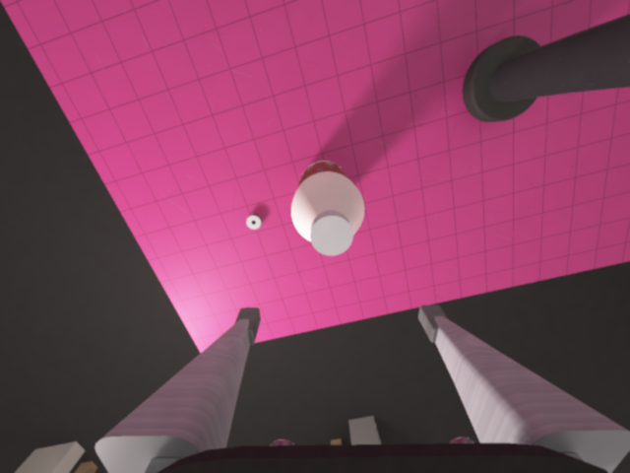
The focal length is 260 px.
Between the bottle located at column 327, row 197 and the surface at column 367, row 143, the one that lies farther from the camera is the surface at column 367, row 143.
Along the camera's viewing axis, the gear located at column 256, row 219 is 14.9 inches out.
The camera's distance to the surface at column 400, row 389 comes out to 53.9 inches.
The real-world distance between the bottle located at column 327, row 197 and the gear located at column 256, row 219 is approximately 7.9 inches.
